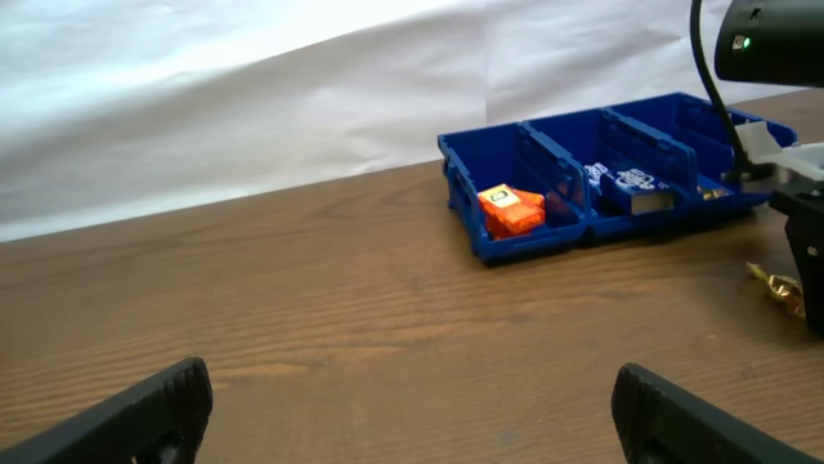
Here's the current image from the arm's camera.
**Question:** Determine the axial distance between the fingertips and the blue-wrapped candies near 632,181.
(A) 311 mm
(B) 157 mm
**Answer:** A

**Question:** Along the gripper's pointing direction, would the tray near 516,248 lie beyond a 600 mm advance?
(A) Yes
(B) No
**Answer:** B

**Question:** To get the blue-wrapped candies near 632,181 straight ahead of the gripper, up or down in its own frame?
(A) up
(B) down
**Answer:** B

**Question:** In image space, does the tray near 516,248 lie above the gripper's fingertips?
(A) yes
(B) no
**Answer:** A

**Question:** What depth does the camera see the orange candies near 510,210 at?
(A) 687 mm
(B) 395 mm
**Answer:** B

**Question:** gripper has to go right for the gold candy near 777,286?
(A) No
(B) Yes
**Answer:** B

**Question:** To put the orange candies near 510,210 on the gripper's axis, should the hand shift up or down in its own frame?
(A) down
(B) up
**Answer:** A

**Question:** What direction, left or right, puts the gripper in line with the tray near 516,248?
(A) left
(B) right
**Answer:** B

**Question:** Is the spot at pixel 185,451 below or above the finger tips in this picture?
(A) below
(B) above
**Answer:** A

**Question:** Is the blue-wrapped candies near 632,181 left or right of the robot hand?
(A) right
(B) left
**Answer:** A

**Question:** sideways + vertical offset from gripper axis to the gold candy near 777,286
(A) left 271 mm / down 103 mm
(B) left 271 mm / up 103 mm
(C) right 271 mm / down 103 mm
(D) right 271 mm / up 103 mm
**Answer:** C

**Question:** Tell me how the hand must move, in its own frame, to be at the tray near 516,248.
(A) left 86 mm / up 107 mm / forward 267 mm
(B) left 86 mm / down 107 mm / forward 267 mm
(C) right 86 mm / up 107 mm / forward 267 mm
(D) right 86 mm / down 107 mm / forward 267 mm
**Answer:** D

